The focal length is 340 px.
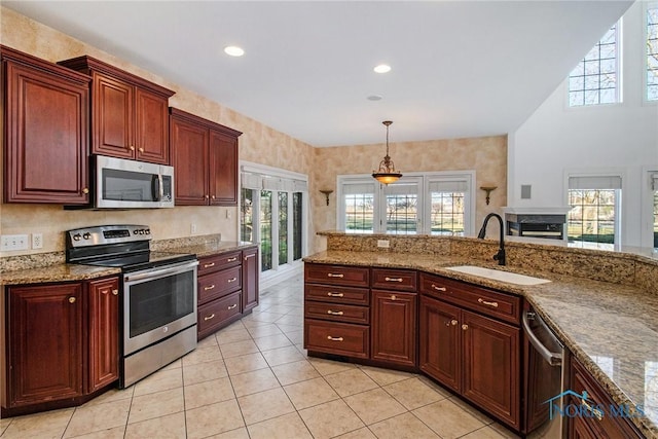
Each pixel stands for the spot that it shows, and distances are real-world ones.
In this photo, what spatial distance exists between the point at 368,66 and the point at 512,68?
54.0 inches

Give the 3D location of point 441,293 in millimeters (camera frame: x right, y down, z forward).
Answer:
(811, 533, 2465)

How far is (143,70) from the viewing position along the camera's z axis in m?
3.29

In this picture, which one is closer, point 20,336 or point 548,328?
point 548,328

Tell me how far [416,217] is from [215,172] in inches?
164

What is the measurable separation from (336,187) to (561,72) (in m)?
4.44

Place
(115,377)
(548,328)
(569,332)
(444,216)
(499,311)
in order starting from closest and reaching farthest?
(569,332), (548,328), (499,311), (115,377), (444,216)

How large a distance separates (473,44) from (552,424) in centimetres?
265

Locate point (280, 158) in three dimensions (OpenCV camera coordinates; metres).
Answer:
(-0.83, -1.04, 5.85)

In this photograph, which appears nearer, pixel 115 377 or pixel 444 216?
pixel 115 377

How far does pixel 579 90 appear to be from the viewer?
5941 millimetres

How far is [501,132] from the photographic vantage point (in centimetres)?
584

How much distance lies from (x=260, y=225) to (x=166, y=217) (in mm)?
1962

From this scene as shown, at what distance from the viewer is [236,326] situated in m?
3.86

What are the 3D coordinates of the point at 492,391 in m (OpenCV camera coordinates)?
(1.01, 1.05, 2.10)

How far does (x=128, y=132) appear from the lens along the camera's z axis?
2.77 meters

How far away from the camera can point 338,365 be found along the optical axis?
115 inches

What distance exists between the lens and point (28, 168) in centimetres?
218

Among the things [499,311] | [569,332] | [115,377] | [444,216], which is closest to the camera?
[569,332]

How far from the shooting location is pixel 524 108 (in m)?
4.50

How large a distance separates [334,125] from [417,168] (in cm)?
203

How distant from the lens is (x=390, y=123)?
529 cm

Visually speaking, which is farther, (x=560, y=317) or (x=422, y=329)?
(x=422, y=329)
